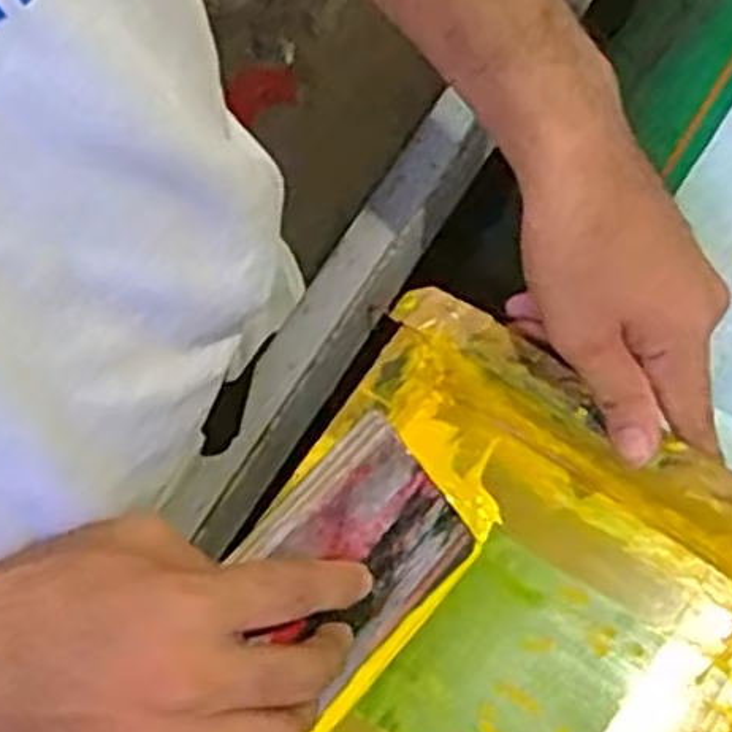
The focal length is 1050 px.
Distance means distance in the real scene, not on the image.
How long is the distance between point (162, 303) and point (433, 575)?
17.1 cm

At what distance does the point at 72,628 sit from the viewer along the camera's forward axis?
33.0 centimetres

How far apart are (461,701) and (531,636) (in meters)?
0.042

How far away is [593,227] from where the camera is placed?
1.371ft

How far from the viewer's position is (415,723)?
1.465 feet

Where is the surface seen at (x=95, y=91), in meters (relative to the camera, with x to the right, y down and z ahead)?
(-0.069, -0.070, 0.279)

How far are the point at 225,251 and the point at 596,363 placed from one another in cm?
15.8

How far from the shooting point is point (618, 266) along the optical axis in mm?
419

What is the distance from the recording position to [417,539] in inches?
16.76

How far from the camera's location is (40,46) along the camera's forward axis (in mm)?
256

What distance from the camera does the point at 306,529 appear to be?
0.379m

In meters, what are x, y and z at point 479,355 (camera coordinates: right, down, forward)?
(0.050, -0.003, 0.462)

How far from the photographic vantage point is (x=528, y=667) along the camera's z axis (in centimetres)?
45.1

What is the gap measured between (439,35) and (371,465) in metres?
0.170

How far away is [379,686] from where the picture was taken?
45.1cm

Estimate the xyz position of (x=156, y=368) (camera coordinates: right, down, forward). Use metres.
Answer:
(-0.075, 0.002, 0.379)
